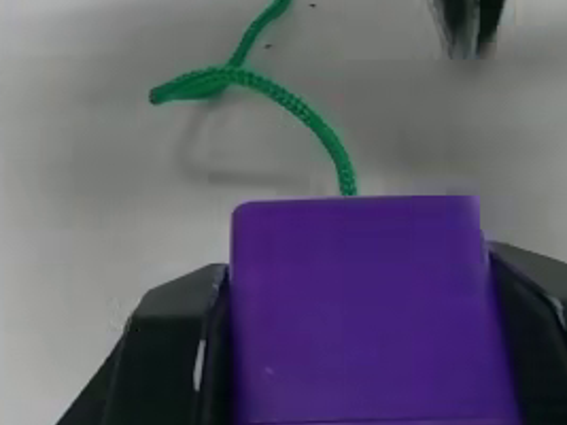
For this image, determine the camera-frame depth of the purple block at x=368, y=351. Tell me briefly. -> The purple block at x=368, y=351 sits about 3.2 inches away.
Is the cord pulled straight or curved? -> It's curved.
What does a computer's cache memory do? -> It keeps frequently used data close to the processor so it can be reached faster.
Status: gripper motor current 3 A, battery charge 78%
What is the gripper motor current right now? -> 3 A
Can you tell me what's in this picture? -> A large purple block sits between black gripper fingers, with a green braided cord behind it on a pale surface and a blurry dark shape near the top edge.
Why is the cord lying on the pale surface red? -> It isn't red; it's green.
